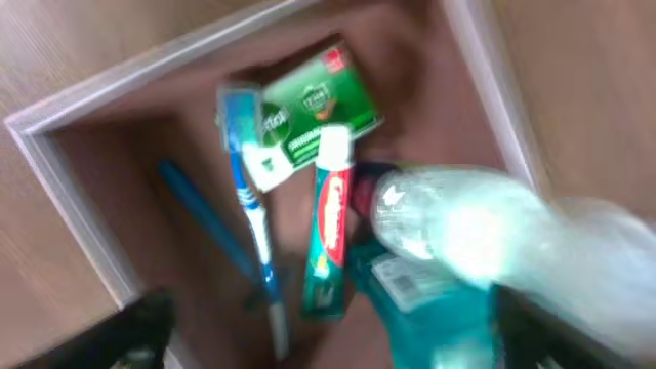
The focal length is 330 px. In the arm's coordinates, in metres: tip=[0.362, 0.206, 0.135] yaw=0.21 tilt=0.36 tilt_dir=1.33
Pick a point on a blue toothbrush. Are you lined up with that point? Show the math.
Blue toothbrush: pixel (251, 205)
Where the gripper would land: (292, 210)
Offset right in the picture ≈ -0.028 m
Offset up in the picture ≈ 0.009 m
Picture right, in the arm's axes = (cos(yaw), sin(yaw)) = (cos(0.21), sin(0.21)) = (0.978, 0.208)
Picture up, in the arm's axes = (-sin(yaw), cos(yaw)) = (-0.208, 0.978)
Move = offset right * picture right + offset up * picture up = -0.028 * (0.978, 0.208) + 0.009 * (-0.208, 0.978) = (-0.029, 0.003) m
Goal = tip + move = (0.362, 0.206) + (-0.029, 0.003) = (0.333, 0.209) m
Distance to move = sqrt((-0.029)^2 + 0.003^2) = 0.029 m
Lined up (within 0.02 m)? 0.029 >= 0.02, so no
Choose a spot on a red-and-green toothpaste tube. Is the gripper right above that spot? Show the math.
Red-and-green toothpaste tube: pixel (328, 226)
Where the gripper would land: (292, 210)
Offset right in the picture ≈ 0.020 m
Offset up in the picture ≈ -0.004 m
Picture right, in the arm's axes = (cos(yaw), sin(yaw)) = (cos(0.21), sin(0.21)) = (0.978, 0.208)
Picture up, in the arm's axes = (-sin(yaw), cos(yaw)) = (-0.208, 0.978)
Move = offset right * picture right + offset up * picture up = 0.020 * (0.978, 0.208) + (-0.004) * (-0.208, 0.978) = (0.020, 0.000) m
Goal = tip + move = (0.362, 0.206) + (0.020, 0.000) = (0.382, 0.206) m
Distance to move = sqrt(0.020^2 + 0.000^2) = 0.02000 m
Lined up (within 0.02 m)? 0.02000 >= 0.02, so no
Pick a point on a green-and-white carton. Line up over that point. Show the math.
Green-and-white carton: pixel (306, 117)
Where the gripper would land: (292, 210)
Offset right in the picture ≈ 0.007 m
Offset up in the picture ≈ 0.063 m
Picture right, in the arm's axes = (cos(yaw), sin(yaw)) = (cos(0.21), sin(0.21)) = (0.978, 0.208)
Picture up, in the arm's axes = (-sin(yaw), cos(yaw)) = (-0.208, 0.978)
Move = offset right * picture right + offset up * picture up = 0.007 * (0.978, 0.208) + 0.063 * (-0.208, 0.978) = (-0.006, 0.063) m
Goal = tip + move = (0.362, 0.206) + (-0.006, 0.063) = (0.356, 0.269) m
Distance to move = sqrt((-0.006)^2 + 0.063^2) = 0.063 m
Already lined up (within 0.02 m)? 0.063 >= 0.02, so no
